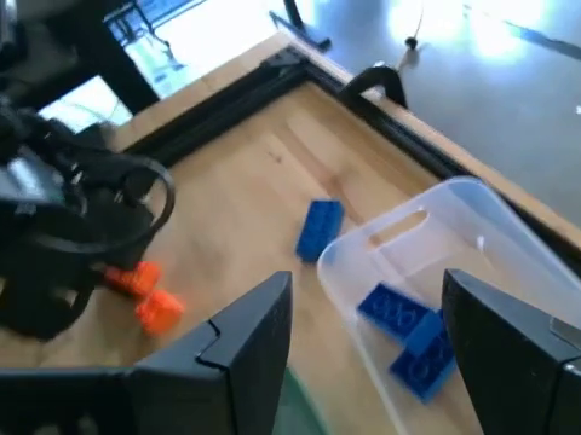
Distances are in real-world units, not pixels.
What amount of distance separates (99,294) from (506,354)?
0.474 metres

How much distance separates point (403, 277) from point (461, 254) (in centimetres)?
5.5

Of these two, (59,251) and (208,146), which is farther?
(208,146)

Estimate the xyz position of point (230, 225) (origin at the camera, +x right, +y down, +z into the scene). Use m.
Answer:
(-0.066, 0.009, 0.458)

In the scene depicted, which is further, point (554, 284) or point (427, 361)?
point (554, 284)

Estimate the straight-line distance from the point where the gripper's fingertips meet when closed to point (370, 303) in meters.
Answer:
0.221

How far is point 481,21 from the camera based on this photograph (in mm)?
1965

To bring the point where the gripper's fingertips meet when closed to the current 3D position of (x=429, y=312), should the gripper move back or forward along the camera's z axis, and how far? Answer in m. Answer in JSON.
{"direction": "forward", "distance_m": 0.167}

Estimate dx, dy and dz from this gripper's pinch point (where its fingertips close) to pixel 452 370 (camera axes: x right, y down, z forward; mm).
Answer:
(92, 90, 159)

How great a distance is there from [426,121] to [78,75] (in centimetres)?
133.0

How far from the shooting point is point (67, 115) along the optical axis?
0.781 m

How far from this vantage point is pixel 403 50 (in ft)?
6.691

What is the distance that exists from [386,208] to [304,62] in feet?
0.991

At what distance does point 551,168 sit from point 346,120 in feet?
3.888

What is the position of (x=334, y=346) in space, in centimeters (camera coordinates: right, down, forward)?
(3.8, 10.9, 32.9)

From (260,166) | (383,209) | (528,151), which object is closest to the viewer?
(383,209)

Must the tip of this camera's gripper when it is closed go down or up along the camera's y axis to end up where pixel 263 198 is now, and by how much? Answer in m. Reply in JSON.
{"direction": "up", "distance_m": 0.041}

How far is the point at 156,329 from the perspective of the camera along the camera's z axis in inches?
15.49

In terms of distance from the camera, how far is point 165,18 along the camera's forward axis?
10.153 ft

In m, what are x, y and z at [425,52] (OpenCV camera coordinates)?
(0.700, -0.856, 1.964)

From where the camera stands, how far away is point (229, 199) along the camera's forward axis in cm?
48.5

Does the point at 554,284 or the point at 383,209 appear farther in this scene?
the point at 383,209

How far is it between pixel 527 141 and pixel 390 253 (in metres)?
1.369

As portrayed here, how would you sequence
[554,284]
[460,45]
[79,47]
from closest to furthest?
[554,284], [79,47], [460,45]

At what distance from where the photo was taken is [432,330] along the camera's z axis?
10.77 inches

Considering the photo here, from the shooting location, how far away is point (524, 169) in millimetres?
1345

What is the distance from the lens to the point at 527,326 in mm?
66
